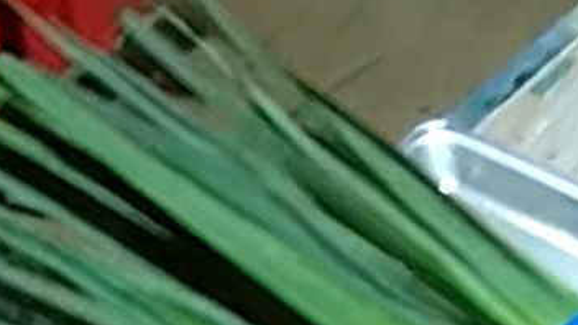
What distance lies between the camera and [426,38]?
1.982m

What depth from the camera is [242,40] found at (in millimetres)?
639

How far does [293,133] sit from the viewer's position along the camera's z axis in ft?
1.824

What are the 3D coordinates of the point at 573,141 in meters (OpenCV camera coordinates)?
(0.182, -0.013, 0.761)

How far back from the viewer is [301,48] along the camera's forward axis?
1918 millimetres

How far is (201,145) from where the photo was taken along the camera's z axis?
560 millimetres

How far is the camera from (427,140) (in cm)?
58.2

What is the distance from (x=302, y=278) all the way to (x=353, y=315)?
0.027 m

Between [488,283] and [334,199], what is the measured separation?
8.1 cm

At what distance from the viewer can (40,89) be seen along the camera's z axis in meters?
0.566

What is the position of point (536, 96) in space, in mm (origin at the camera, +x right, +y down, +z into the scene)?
(166, -44, 799)

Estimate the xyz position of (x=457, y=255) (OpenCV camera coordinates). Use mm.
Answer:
(72, 40, 513)

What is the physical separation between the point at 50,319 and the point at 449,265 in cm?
17.1

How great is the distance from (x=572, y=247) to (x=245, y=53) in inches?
7.86

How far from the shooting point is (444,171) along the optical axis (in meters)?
0.578

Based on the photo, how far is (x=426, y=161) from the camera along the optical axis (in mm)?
579
